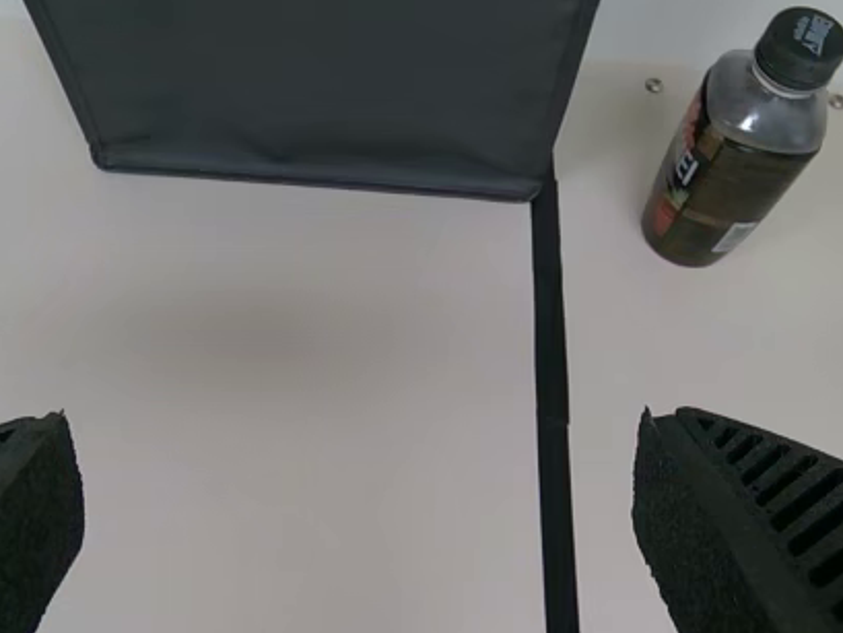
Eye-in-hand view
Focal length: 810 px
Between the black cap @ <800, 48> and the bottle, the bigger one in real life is the bottle.
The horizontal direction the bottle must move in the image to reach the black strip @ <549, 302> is left.
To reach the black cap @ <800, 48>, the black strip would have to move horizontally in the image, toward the right.
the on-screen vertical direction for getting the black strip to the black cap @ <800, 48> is up
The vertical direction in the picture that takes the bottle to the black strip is down.
